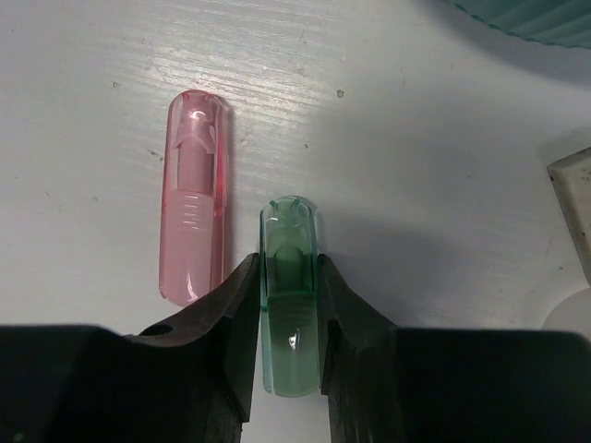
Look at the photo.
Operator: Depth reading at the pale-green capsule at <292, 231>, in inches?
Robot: around 5.4 inches
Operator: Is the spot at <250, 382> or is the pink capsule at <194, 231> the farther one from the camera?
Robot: the pink capsule at <194, 231>
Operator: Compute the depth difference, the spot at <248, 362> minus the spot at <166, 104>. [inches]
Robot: around -1.2 inches
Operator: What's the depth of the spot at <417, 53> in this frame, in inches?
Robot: around 5.0 inches
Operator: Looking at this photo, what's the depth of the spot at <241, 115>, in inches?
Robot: around 5.4 inches
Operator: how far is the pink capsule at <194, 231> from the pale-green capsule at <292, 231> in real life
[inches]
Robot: around 1.5 inches
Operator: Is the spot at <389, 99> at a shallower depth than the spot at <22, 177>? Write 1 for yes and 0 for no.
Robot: 1
